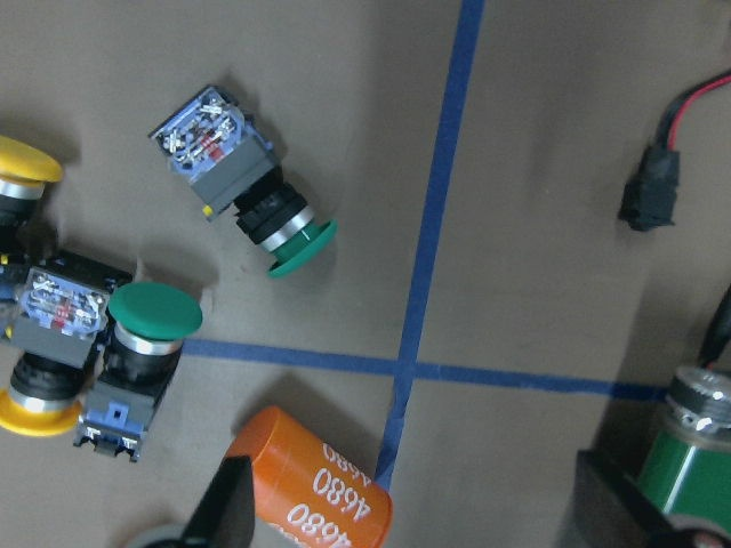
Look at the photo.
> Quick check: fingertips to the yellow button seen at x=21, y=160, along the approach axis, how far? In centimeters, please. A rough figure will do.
6 centimeters
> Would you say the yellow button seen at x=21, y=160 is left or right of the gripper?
left
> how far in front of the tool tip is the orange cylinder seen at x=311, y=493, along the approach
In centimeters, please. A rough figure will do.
9 centimeters
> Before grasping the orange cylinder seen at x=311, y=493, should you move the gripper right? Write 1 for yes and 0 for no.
0
